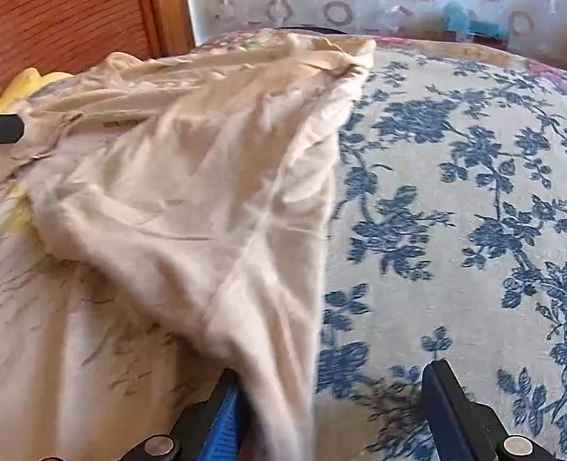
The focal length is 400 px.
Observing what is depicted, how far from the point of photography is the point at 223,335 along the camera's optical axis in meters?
0.130

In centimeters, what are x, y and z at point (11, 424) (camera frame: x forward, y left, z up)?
(12.3, 11.8, -7.5)

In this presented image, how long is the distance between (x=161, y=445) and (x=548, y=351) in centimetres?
14.0

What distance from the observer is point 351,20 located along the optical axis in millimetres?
1882

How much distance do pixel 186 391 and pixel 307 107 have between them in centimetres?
18.7

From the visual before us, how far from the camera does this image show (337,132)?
0.237 m

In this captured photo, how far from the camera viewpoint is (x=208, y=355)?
0.435 ft

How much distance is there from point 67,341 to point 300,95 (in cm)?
20.7

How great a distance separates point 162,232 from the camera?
183 mm

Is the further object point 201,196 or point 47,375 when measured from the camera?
point 201,196

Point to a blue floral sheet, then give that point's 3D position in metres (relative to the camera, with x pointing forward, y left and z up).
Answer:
(502, 230), at (0.175, -0.107, 0.002)

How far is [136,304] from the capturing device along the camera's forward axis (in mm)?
156

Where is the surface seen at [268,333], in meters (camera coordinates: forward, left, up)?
(0.136, 0.006, -0.036)

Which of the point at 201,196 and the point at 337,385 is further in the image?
the point at 201,196

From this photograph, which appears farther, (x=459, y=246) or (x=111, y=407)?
(x=459, y=246)

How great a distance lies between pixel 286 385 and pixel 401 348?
46 millimetres

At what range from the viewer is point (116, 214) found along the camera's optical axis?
19.7 centimetres

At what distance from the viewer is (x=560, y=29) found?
4.635ft
